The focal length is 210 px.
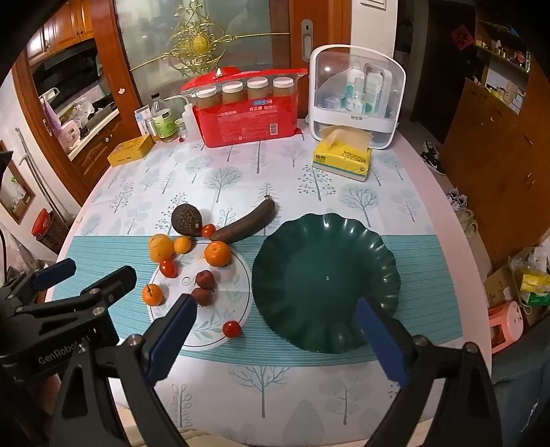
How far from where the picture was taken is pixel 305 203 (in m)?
0.43

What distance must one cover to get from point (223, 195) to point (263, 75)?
332mm

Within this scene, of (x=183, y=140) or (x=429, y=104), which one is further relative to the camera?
(x=429, y=104)

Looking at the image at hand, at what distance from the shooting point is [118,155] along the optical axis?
1.881 ft

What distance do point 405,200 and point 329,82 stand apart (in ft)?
1.20

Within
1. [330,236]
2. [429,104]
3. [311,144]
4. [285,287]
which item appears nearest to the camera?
[285,287]

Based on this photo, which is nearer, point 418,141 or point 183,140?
point 183,140

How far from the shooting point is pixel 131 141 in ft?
2.00

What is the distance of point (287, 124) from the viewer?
54.4cm

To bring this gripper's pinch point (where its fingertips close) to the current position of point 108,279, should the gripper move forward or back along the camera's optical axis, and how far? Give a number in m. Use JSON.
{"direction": "back", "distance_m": 0.029}

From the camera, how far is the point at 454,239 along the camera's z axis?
0.35 metres

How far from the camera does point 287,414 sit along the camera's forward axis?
0.22 meters

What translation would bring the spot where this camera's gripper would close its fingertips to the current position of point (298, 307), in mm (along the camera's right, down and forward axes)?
(33, 71, 177)

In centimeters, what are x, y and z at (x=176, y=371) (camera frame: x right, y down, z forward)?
(-15.7, 21.2, 25.4)

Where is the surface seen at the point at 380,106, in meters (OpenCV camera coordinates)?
(0.285, -0.355, 0.440)

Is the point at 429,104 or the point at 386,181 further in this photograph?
the point at 429,104

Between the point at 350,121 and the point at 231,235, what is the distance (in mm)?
419

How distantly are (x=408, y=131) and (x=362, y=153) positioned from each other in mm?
2429

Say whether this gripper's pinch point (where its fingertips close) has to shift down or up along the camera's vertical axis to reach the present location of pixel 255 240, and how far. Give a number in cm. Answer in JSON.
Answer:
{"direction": "up", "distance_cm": 2.9}

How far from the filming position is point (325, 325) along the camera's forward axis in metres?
0.29

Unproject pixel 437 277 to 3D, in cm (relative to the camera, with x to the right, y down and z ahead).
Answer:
(31.3, 7.9, 31.3)

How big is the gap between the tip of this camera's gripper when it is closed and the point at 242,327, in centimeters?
20.4

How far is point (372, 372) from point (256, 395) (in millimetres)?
174

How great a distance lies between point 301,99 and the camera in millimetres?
582

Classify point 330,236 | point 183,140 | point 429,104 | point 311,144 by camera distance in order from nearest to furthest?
point 330,236, point 311,144, point 183,140, point 429,104

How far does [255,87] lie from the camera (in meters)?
0.43

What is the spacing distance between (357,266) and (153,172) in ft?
1.97
